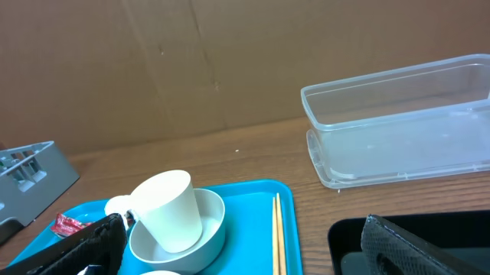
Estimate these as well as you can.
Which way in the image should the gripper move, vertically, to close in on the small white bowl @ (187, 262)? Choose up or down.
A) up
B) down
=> B)
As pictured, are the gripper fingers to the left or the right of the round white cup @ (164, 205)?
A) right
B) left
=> A)
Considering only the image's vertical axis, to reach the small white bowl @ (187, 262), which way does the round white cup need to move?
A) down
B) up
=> A)
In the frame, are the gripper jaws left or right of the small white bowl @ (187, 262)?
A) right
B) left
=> A)
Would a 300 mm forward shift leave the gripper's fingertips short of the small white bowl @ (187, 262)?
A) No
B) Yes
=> A)
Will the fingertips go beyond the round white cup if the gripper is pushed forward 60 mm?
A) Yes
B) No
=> B)
